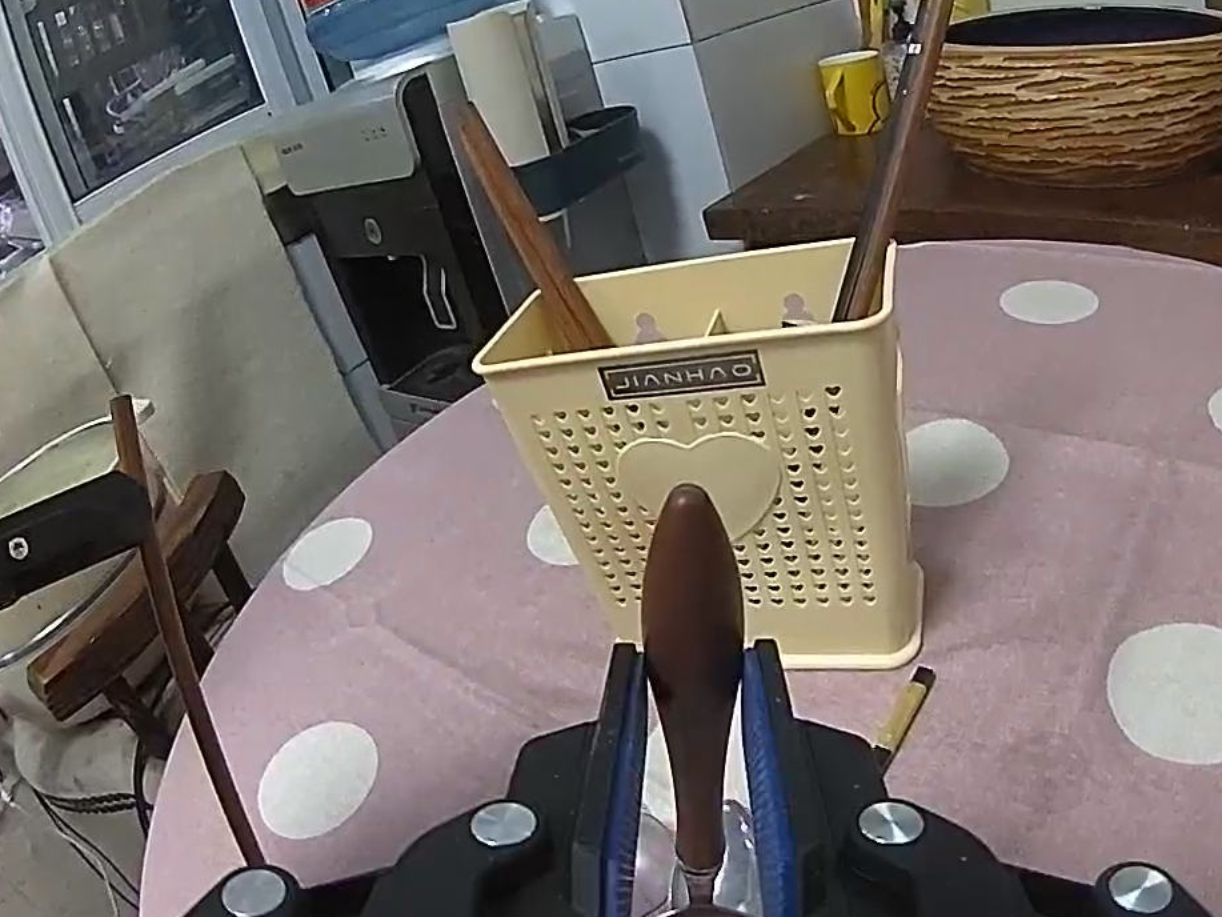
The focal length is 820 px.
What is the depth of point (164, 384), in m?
0.882
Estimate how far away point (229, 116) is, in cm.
92.7
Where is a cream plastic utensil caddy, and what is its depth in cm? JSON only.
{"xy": [753, 401], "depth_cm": 25.4}
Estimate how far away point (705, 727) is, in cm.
11.5
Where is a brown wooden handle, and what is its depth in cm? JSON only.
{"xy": [693, 588], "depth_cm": 12.3}
